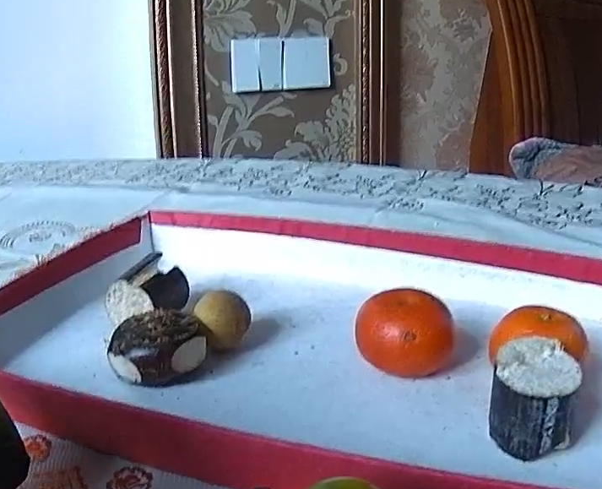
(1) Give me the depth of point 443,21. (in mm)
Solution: 1190 millimetres
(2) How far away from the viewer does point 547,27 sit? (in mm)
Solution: 1167 millimetres
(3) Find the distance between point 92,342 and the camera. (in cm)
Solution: 31.3 centimetres
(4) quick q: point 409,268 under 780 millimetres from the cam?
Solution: Yes
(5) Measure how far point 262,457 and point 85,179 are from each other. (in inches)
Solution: 22.1 inches
